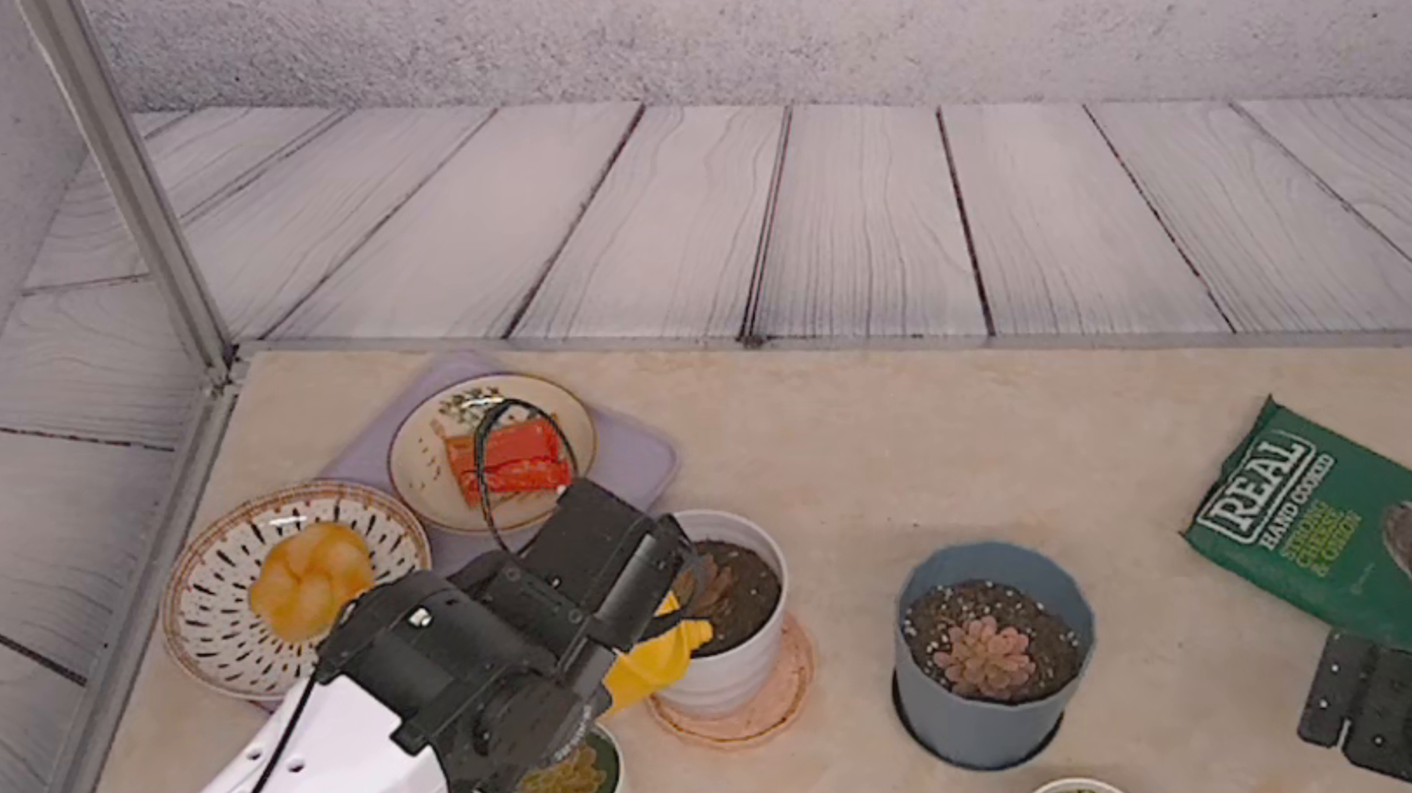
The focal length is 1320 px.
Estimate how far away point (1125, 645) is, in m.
1.022
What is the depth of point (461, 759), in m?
0.504
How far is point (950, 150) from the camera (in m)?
1.113
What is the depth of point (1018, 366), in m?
1.228
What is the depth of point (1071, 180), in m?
1.132
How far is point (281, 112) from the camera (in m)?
1.081
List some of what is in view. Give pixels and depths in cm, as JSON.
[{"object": "lavender placemat", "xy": [633, 466], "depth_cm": 114.7}, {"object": "blue-grey pot pink succulent", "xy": [994, 647], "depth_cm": 89.8}, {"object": "green chips bag", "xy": [1364, 534], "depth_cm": 105.4}]
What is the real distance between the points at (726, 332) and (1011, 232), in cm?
28.6
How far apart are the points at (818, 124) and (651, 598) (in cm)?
60.4
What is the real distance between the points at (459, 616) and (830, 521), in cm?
60.5
